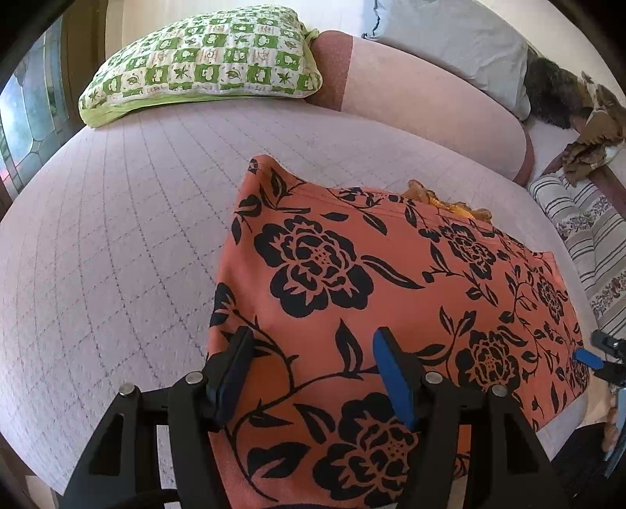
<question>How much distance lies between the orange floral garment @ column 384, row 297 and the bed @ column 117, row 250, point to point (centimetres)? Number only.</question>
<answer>22.6</answer>
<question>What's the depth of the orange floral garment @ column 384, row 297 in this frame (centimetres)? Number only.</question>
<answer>15.5</answer>
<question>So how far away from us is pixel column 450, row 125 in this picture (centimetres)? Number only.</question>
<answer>50.2</answer>
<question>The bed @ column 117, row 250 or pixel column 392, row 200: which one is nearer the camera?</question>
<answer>bed @ column 117, row 250</answer>
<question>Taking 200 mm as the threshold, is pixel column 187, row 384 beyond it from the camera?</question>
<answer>Nope.</answer>
